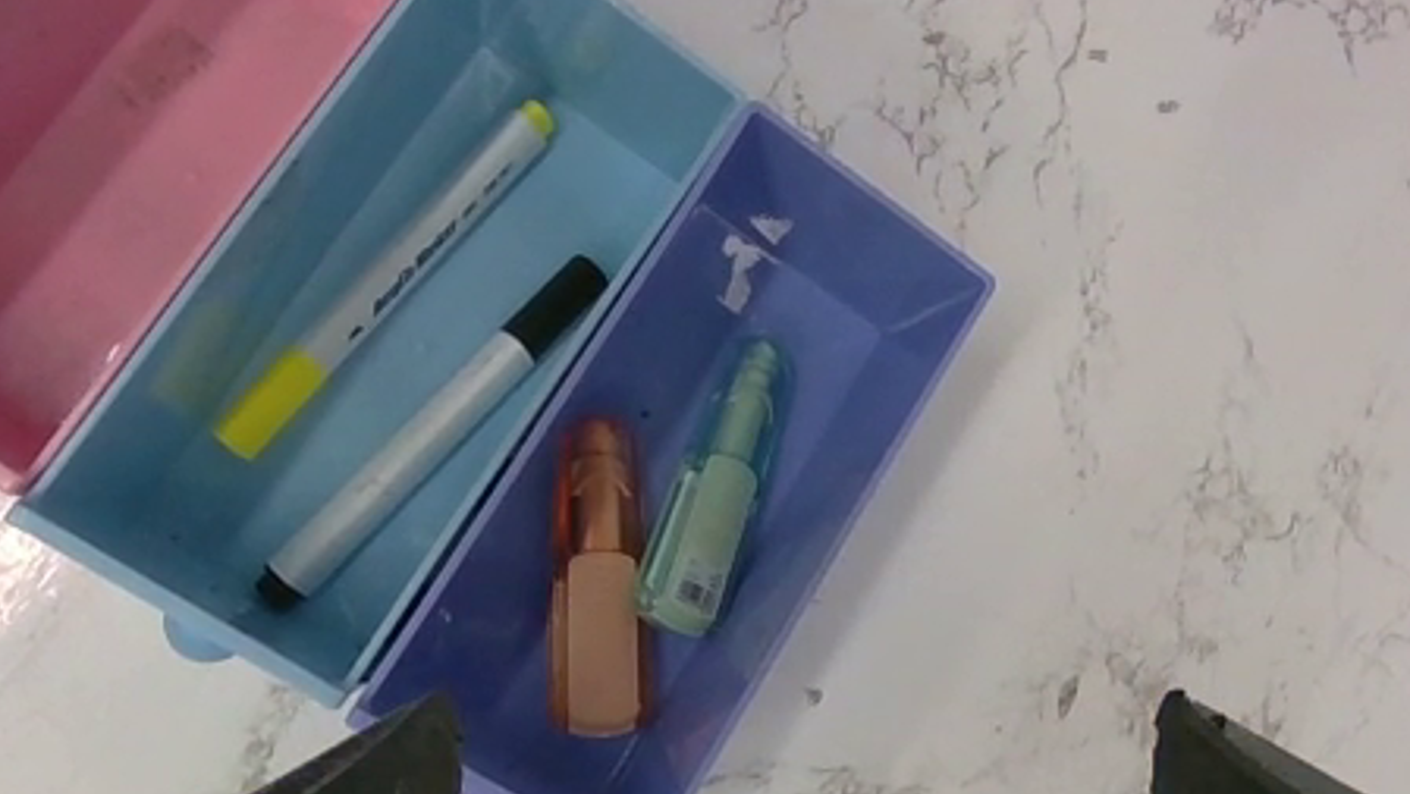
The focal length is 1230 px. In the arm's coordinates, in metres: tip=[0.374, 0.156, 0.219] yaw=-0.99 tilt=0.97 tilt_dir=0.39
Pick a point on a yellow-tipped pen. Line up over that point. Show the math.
Yellow-tipped pen: at (387, 277)
Going straight down, the gripper lands at: (624, 691)
Gap right in the image ≈ -0.062 m
Gap up in the image ≈ 0.109 m
Image right, in the arm's axes = (cos(yaw), sin(yaw)) = (cos(-0.99), sin(-0.99)) = (0.549, -0.836)
Image up, in the arm's axes = (-sin(yaw), cos(yaw)) = (0.836, 0.549)
Move = gap right * image right + gap up * image up = -0.062 * (0.549, -0.836) + 0.109 * (0.836, 0.549) = (0.057, 0.112) m
New position = tip + move = (0.374, 0.156) + (0.057, 0.112) = (0.431, 0.268) m
Distance to move = sqrt(0.057^2 + 0.112^2) = 0.126 m
Lined up already (within 0.02 m)? 0.126 >= 0.02, so no
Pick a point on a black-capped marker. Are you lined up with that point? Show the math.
Black-capped marker: at (431, 434)
Going straight down, the gripper lands at: (624, 691)
Gap right in the image ≈ -0.051 m
Gap up in the image ≈ 0.068 m
Image right, in the arm's axes = (cos(yaw), sin(yaw)) = (cos(-0.99), sin(-0.99)) = (0.549, -0.836)
Image up, in the arm's axes = (-sin(yaw), cos(yaw)) = (0.836, 0.549)
Move = gap right * image right + gap up * image up = -0.051 * (0.549, -0.836) + 0.068 * (0.836, 0.549) = (0.029, 0.080) m
New position = tip + move = (0.374, 0.156) + (0.029, 0.080) = (0.403, 0.236) m
Distance to move = sqrt(0.029^2 + 0.080^2) = 0.085 m
Lined up (within 0.02 m)? 0.085 >= 0.02, so no
